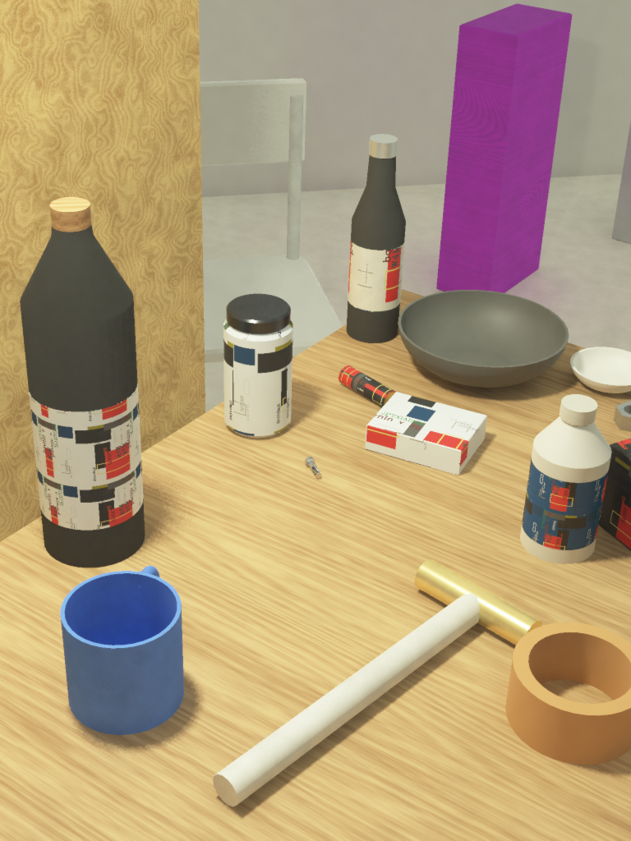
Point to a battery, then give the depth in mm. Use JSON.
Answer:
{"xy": [366, 385], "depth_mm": 1328}

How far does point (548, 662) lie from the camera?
38.03 inches

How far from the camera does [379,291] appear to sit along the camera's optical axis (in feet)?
4.637

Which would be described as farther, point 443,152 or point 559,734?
point 443,152

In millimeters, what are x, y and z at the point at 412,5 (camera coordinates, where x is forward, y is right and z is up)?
(4135, 317, 1354)

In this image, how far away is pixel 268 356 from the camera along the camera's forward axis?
47.75 inches

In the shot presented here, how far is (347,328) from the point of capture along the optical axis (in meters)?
1.465

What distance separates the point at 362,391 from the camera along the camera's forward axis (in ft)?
4.367

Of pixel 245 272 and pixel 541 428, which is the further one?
pixel 245 272

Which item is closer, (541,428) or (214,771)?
(214,771)

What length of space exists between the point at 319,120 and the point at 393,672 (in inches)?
138.75

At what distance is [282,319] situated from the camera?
1205 mm

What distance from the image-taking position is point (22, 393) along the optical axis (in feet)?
5.111

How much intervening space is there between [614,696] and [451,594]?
15.3cm

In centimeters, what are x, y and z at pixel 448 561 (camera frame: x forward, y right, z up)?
(110.3, 11.5, -12.3)

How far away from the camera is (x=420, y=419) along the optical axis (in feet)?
4.105

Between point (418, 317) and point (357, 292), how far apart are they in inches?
2.94

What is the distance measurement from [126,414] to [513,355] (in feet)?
1.809
